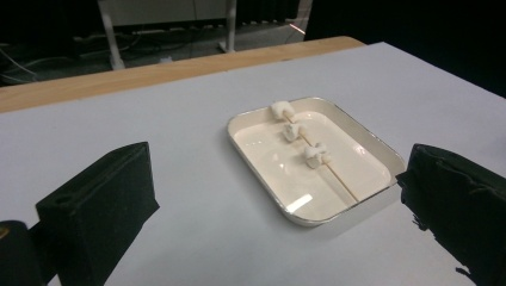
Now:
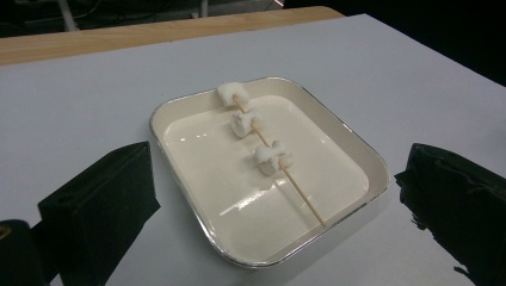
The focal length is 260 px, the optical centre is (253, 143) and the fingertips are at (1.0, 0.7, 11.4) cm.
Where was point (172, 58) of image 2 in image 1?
[230, 84]
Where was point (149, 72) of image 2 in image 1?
[215, 94]
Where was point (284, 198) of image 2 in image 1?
[326, 184]
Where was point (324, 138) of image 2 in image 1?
[353, 143]
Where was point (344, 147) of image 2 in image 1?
[370, 149]
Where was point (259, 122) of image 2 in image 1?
[304, 129]
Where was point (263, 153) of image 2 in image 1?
[310, 151]
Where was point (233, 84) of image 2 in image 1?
[282, 102]
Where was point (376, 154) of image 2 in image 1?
[396, 153]
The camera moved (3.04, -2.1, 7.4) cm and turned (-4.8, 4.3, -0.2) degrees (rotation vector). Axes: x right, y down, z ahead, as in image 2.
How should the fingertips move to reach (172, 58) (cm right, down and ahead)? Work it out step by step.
Same point in image 1: (230, 84)
Lens distortion: small
Corrected for the turn = (230, 84) rotated by (4.8, -4.3, 0.2) degrees = (210, 60)
Disparity in x = 210 - 172 = 38 px
Pixels from centre = 210 - 253 = -43 px
Depth = (focal length × move right - pixels from centre × move ahead) / disparity = (260 × 3.04 - (-43) × 7.4) / 38 = (790.4 - (-318.2)) / 38 = 1108.6 / 38 = 29.2 cm
Right of the camera = (x - centre x) × depth / focal length = (172 - 253) × 29.2 / 260 = -9.1 cm
Down from the camera = (y - centre y) × depth / focal length = (58 - 143) × 29.2 / 260 = -9.5 cm
Offset = (right, down, depth) - fingertips = (-9.1, -9.5, 29.2) - (1.0, 0.7, 11.4) = (-10.1, -10.2, 17.8) cm
Is that point where the fingertips would close? no
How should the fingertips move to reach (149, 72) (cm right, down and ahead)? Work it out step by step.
Same point in image 1: (215, 94)
Lens distortion: small
Corrected for the turn = (215, 94) rotated by (4.8, -4.3, 0.2) degrees = (194, 70)
Disparity in x = 194 - 149 = 45 px
Pixels from centre = 194 - 253 = -59 px
Depth = (focal length × move right - pixels from centre × move ahead) / disparity = (260 × 3.04 - (-59) × 7.4) / 45 = (790.4 - (-436.6)) / 45 = 1227 / 45 = 27.3 cm
Right of the camera = (x - centre x) × depth / focal length = (149 - 253) × 27.3 / 260 = -10.9 cm
Down from the camera = (y - centre y) × depth / focal length = (72 - 143) × 27.3 / 260 = -7.5 cm
Offset = (right, down, depth) - fingertips = (-10.9, -7.5, 27.3) - (1.0, 0.7, 11.4) = (-11.9, -8.2, 15.9) cm
Is that point where the fingertips would close? no
